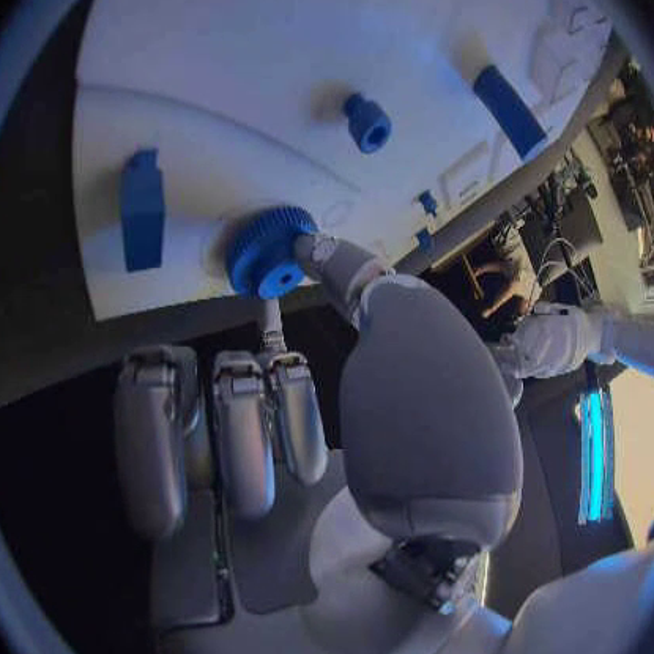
the spot at x=407, y=101 or the spot at x=421, y=191 farther away ... The spot at x=421, y=191.
the spot at x=172, y=333 or the spot at x=145, y=245 in front ... The spot at x=145, y=245.
the spot at x=352, y=166 depth ... 9.3 cm.
the spot at x=483, y=150 depth from viewpoint ... 13.1 cm.
the spot at x=421, y=191 to the spot at x=407, y=101 dist ... 11.5 cm.
range to the spot at x=367, y=189 ... 13.1 cm.
